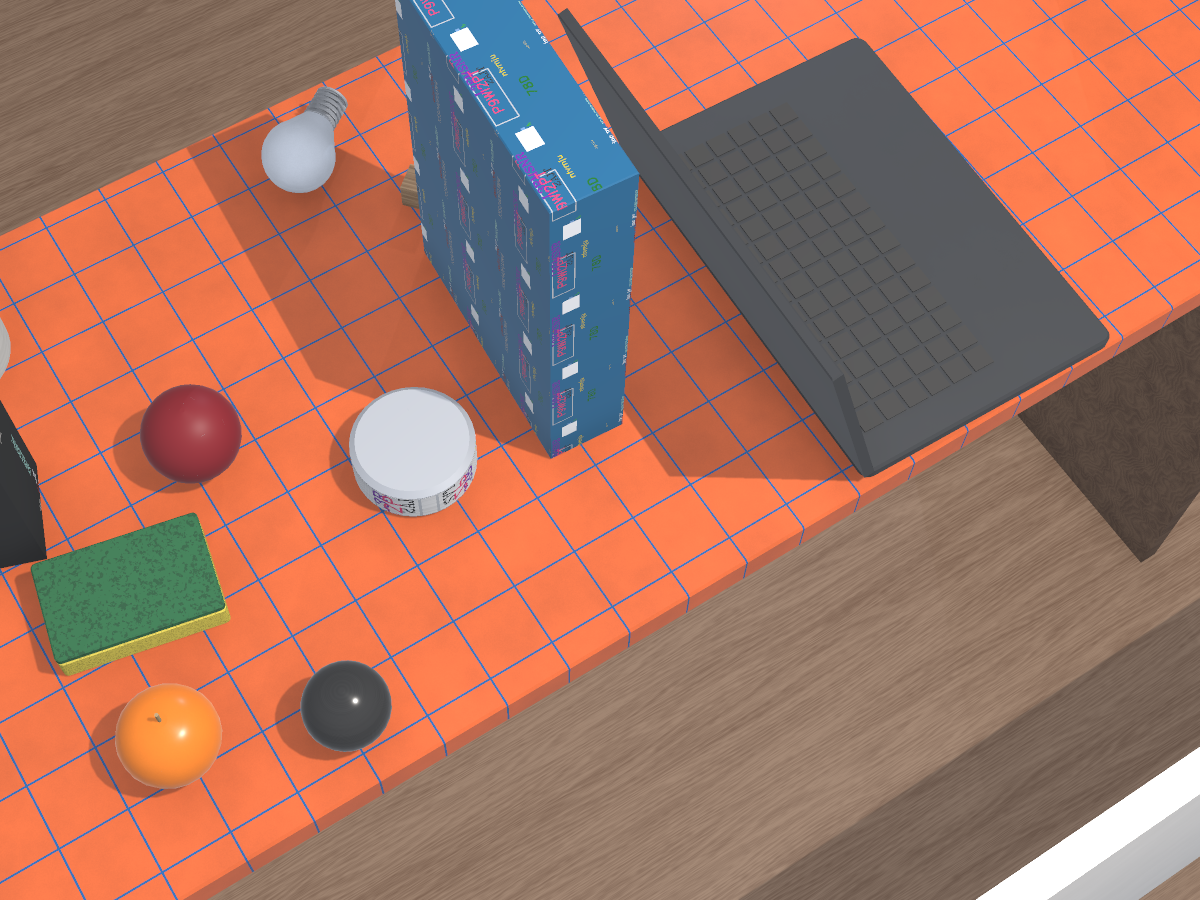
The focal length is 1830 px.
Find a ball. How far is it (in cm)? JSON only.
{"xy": [190, 434], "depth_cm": 119.3}
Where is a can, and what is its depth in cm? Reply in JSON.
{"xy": [413, 451], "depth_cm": 122.1}
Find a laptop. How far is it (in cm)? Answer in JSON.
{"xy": [857, 248], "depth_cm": 132.9}
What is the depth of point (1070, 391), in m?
1.98
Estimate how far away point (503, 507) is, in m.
1.24
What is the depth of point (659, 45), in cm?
142.7
